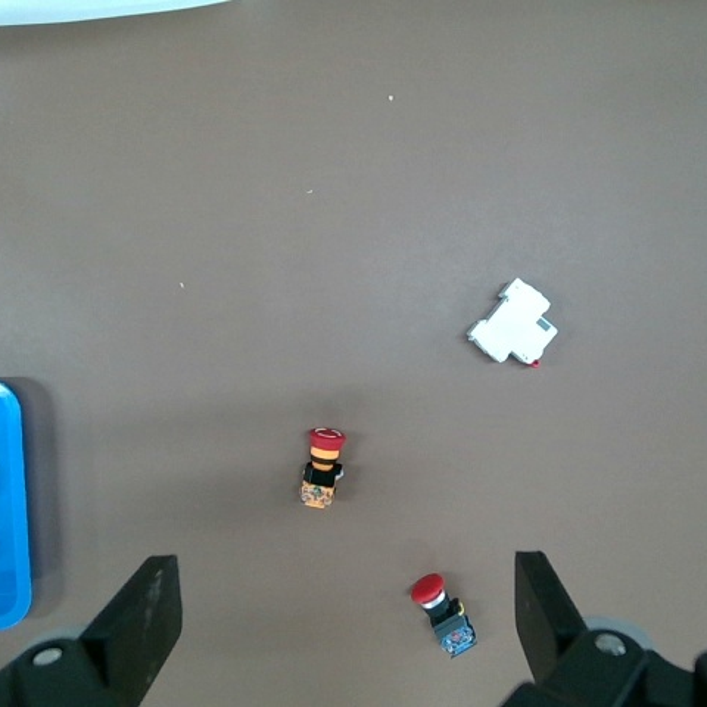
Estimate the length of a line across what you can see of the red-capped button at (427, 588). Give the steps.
Physical span ≈ 3.8 cm
Edges: (414, 602), (441, 576)
Apparent span = √((441 - 414)² + (602 - 576)²) = 37 px
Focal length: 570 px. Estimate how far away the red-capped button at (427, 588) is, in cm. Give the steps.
Depth = focal length · physical span / apparent span = 570 · 3.8 / 37 = 58.5 cm
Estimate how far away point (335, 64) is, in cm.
58.8
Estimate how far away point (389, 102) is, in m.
0.59
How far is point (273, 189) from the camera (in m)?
0.59
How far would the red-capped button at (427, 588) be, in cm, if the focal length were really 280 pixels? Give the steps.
Depth = focal length · physical span / apparent span = 280 · 3.8 / 37 = 28.8 cm
